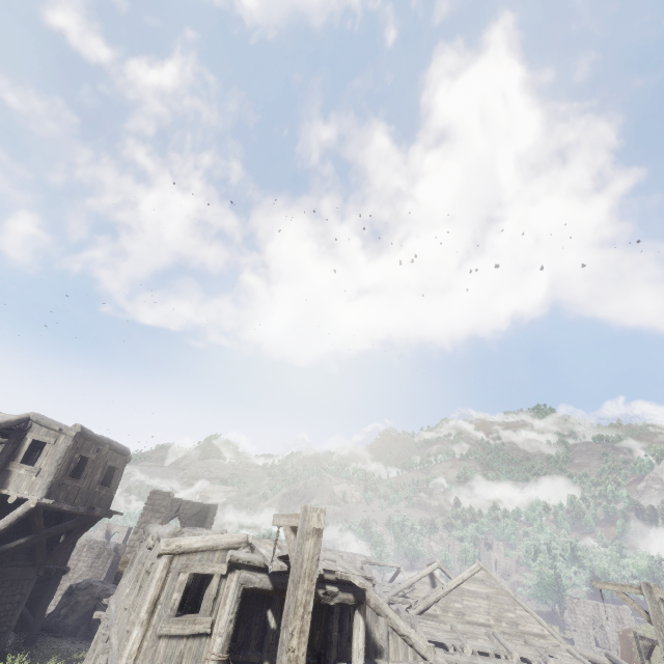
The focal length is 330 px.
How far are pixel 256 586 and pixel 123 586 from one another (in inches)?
320

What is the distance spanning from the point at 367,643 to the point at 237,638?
17.2ft

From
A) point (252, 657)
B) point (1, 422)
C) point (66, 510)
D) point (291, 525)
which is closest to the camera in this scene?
point (291, 525)

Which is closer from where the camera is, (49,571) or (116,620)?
(116,620)

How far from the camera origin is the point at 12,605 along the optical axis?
1461 centimetres

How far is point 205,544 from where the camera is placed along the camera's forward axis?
32.1 feet

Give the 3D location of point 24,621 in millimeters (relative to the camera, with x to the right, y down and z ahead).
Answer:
(-15216, 14343, 16422)

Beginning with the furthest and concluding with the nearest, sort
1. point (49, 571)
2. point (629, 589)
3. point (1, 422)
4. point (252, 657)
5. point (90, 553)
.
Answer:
point (90, 553), point (49, 571), point (1, 422), point (252, 657), point (629, 589)

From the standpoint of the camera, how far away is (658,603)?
27.2ft

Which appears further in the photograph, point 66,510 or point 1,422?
point 66,510

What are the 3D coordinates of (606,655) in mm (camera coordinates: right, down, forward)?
(15188, 17887, 18375)

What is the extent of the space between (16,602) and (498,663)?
74.1 feet

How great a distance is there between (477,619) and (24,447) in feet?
81.7

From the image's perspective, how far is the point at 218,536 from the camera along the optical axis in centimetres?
1005

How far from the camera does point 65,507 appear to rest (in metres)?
14.2

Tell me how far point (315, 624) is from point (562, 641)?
1633 cm

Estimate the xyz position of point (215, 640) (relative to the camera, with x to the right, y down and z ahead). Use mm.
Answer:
(-3128, 8273, 8898)

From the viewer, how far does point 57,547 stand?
52.4 feet

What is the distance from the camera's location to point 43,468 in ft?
44.9

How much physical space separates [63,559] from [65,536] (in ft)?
3.75

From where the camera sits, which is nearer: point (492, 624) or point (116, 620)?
point (116, 620)

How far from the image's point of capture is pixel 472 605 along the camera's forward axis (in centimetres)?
1942

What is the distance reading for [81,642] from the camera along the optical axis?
1747cm
